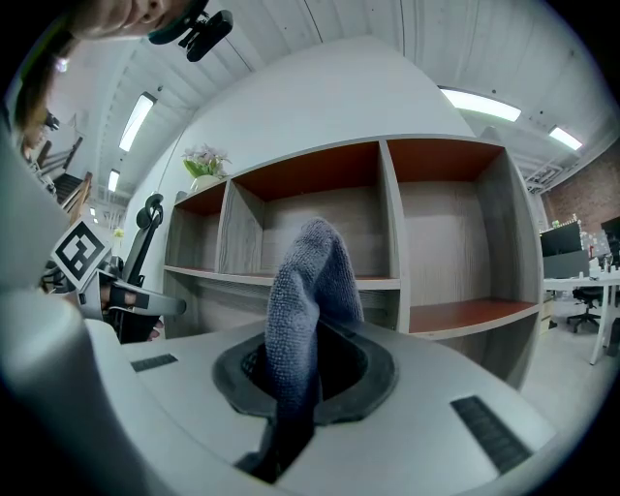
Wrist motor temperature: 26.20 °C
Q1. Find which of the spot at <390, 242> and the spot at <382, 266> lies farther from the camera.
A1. spot at <382, 266>

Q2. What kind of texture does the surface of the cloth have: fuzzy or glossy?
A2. Fuzzy

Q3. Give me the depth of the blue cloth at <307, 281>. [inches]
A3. 3

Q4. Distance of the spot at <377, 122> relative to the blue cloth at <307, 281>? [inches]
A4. 19

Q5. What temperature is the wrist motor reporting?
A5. The wrist motor is reporting 26.20 °C.

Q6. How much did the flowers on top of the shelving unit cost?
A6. I can't tell what the flowers cost from a photo.

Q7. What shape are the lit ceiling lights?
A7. Long, narrow rectangles

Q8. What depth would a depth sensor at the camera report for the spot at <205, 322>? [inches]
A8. 17

